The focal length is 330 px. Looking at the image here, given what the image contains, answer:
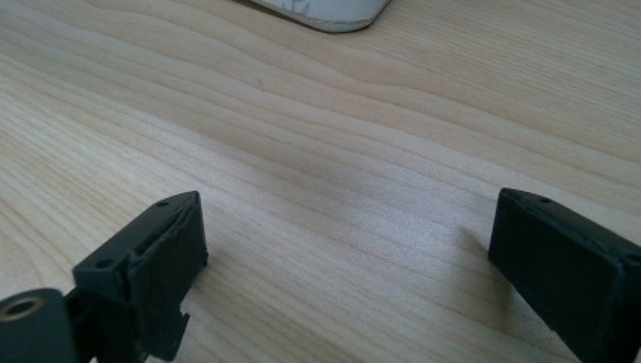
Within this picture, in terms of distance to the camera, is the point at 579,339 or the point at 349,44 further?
the point at 349,44

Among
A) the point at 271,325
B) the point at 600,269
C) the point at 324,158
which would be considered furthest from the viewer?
the point at 324,158

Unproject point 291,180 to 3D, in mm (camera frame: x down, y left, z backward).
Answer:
(0, 10, -113)

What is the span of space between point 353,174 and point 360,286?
0.04 metres

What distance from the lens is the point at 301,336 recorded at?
90mm

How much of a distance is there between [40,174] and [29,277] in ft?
0.12

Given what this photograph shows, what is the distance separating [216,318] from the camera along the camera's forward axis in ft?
0.30

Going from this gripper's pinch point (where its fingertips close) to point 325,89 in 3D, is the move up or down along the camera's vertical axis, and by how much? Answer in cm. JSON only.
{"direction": "up", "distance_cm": 4.3}

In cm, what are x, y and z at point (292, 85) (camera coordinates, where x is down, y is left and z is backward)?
(-3.9, 1.1, -13.3)

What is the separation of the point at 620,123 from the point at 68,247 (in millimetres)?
198

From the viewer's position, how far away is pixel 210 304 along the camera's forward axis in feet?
0.31

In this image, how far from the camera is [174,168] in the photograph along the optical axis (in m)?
0.12

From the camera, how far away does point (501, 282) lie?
96 mm

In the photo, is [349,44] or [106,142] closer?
[106,142]

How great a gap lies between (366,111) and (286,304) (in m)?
0.07

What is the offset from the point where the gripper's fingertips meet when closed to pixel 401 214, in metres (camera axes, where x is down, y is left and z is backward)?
(0.004, -0.018, 0.006)

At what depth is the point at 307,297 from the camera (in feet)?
0.31

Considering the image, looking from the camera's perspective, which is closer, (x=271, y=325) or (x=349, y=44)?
(x=271, y=325)

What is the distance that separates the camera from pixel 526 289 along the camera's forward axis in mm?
75

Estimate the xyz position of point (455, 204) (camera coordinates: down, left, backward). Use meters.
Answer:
(0.008, -0.045, -0.108)

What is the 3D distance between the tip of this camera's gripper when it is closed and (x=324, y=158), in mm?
17

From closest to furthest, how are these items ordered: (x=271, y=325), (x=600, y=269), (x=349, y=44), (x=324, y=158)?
(x=600, y=269) < (x=271, y=325) < (x=324, y=158) < (x=349, y=44)

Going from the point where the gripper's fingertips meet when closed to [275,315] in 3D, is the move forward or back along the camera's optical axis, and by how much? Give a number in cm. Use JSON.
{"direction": "back", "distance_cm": 1.9}

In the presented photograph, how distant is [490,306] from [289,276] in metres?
0.06

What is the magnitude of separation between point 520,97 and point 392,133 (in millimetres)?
55

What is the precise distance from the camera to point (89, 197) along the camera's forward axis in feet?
0.36

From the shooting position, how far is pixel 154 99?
0.427ft
